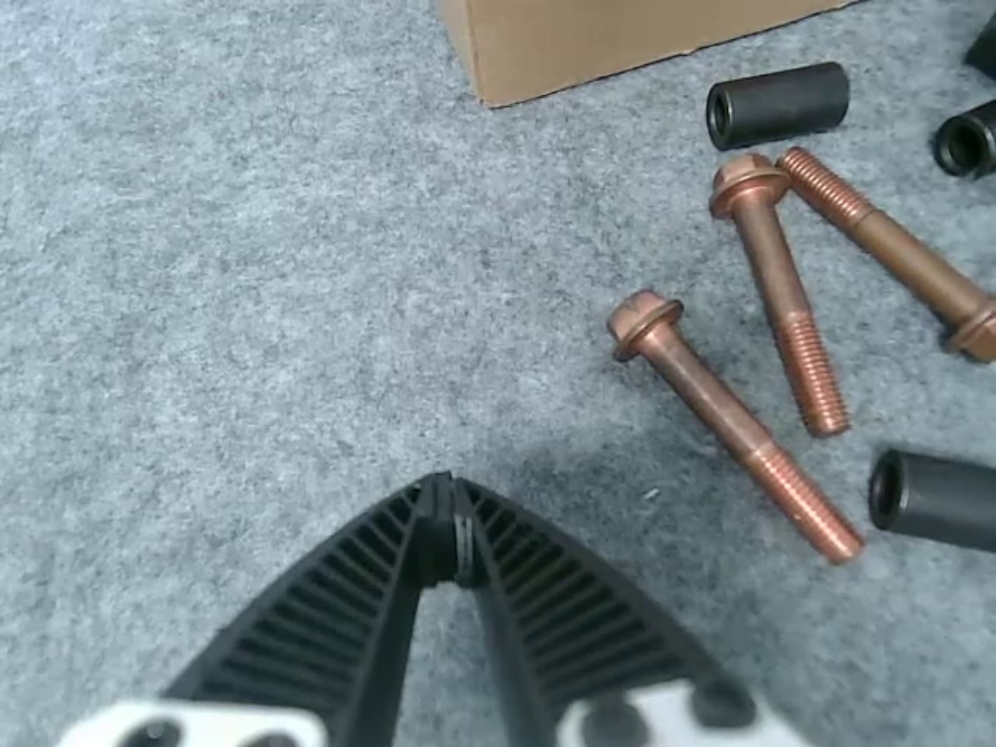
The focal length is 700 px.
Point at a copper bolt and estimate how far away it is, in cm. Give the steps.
Position in the image: (749, 185)
Edge pixels: (740, 156), (810, 432)
Span in the image = √((810 − 740)² + (432 − 156)²) = 285 px
True span ≈ 7.4 cm
Distance = focal length × true span ÷ span in the image = 700 × 7.4 ÷ 285 = 18.2 cm
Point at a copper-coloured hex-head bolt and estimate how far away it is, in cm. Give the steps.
Position in the image: (645, 319)
Edge pixels: (621, 304), (833, 507)
Span in the image = √((833 − 621)² + (507 − 304)²) = 294 px
True span ≈ 6.6 cm
Distance = focal length × true span ÷ span in the image = 700 × 6.6 ÷ 294 = 15.7 cm
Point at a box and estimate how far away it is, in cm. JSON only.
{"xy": [523, 50], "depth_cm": 19.3}
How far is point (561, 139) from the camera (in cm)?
21.2
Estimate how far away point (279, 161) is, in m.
0.216
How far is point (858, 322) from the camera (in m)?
0.180
